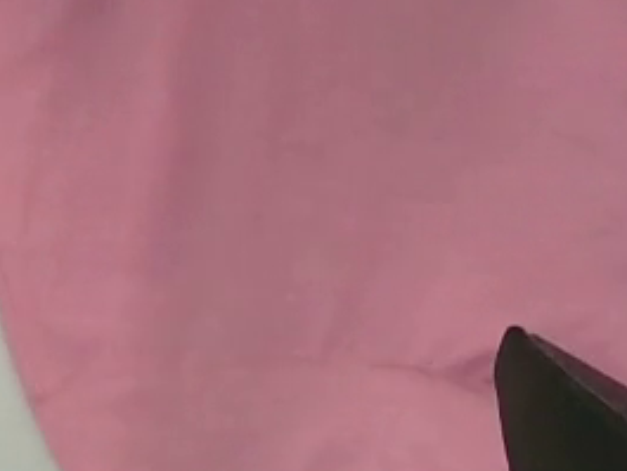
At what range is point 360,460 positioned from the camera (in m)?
0.382

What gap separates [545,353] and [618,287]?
0.877ft

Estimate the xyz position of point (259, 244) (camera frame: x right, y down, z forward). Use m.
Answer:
(-0.021, 0.004, 0.344)

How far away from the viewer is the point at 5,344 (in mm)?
332

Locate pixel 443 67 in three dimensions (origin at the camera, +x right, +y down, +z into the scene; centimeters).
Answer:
(4.6, -6.1, 34.1)

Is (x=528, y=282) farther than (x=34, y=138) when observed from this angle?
Yes

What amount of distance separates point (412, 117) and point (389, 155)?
0.016m

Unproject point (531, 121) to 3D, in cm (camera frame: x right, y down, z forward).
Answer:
(8.1, -4.3, 35.5)

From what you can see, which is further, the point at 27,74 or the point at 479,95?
the point at 479,95

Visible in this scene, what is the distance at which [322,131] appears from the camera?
0.338 m

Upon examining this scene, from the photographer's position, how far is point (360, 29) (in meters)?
0.330

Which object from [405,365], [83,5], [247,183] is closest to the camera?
[83,5]

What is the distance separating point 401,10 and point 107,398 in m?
0.179

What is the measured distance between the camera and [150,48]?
31.5 cm

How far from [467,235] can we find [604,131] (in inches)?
2.57

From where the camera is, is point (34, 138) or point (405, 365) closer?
point (34, 138)

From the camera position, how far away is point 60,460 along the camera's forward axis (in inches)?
13.81

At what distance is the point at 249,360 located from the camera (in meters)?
0.357

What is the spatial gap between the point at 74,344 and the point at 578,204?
201 millimetres

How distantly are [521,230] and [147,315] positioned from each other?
14.8 centimetres

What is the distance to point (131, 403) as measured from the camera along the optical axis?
0.350 meters

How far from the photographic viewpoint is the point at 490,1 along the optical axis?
33.8 cm

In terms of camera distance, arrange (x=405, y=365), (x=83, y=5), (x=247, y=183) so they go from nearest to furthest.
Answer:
(x=83, y=5) < (x=247, y=183) < (x=405, y=365)
